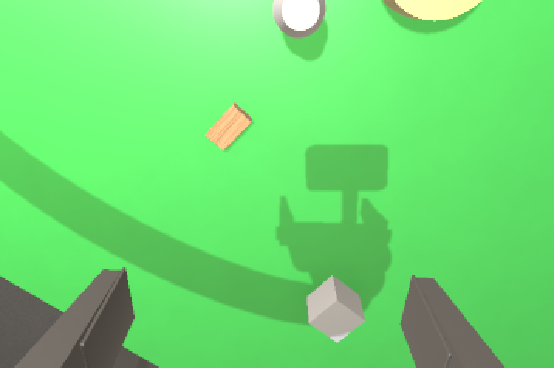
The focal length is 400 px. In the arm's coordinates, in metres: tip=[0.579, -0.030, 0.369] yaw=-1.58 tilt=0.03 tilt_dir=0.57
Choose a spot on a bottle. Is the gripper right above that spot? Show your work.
Bottle: pixel (299, 8)
Where the gripper would land: (280, 74)
Gap right in the picture ~ 0.014 m
Gap up in the picture ~ 0.069 m
Picture right, in the arm's axes = (cos(yaw), sin(yaw)) = (cos(-1.58), sin(-1.58)) = (-0.009, -1.000)
Picture up, in the arm's axes = (-sin(yaw), cos(yaw)) = (1.000, -0.009)
Move = gap right * picture right + gap up * picture up = 0.014 * (-0.009, -1.000) + 0.069 * (1.000, -0.009) = (0.069, -0.015) m
New position = tip + move = (0.579, -0.030) + (0.069, -0.015) = (0.648, -0.045) m
Length of the move = sqrt(0.069**2 + (-0.015)**2) = 0.071 m
Lined up (within 0.02 m)? 0.071 >= 0.02, so no
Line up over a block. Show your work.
Block: pixel (229, 127)
Where the gripper would land: (280, 74)
Gap right in the picture ~ -0.055 m
Gap up in the picture ~ -0.059 m
Picture right, in the arm's axes = (cos(yaw), sin(yaw)) = (cos(-1.58), sin(-1.58)) = (-0.009, -1.000)
Picture up, in the arm's axes = (-sin(yaw), cos(yaw)) = (1.000, -0.009)
Move = gap right * picture right + gap up * picture up = -0.055 * (-0.009, -1.000) + (-0.059) * (1.000, -0.009) = (-0.059, 0.056) m
New position = tip + move = (0.579, -0.030) + (-0.059, 0.056) = (0.520, 0.026) m
Length of the move = sqrt((-0.059)**2 + 0.056**2) = 0.081 m
Already lined up (within 0.02 m)? 0.081 >= 0.02, so no
